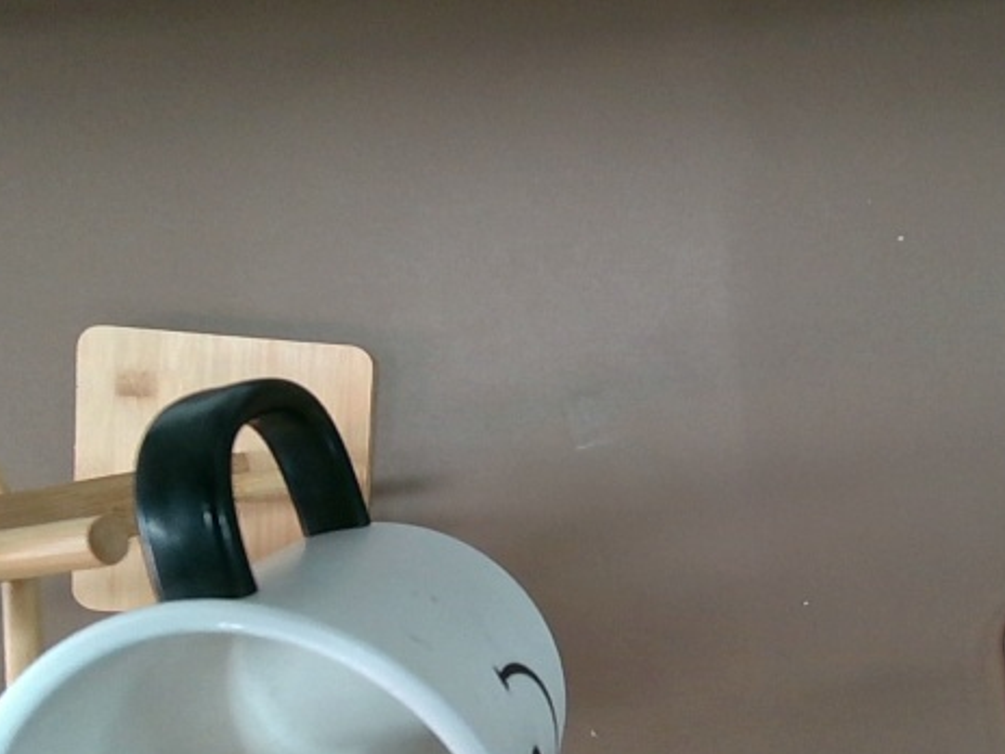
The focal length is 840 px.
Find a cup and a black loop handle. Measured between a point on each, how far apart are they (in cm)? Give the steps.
Cup: at (306, 716), depth: about 19.7 cm
Black loop handle: at (185, 505), depth: about 12.9 cm
Offset across the image: about 5.1 cm
Depth offset = 19.7 - 12.9 = 6.8 cm
Total distance = sqrt(offset across the image^2 + depth offset^2) = sqrt(5.1^2 + 6.8^2) = 8.5 cm
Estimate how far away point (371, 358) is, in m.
0.479
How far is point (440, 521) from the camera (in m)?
0.494
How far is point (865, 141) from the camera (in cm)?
49.5
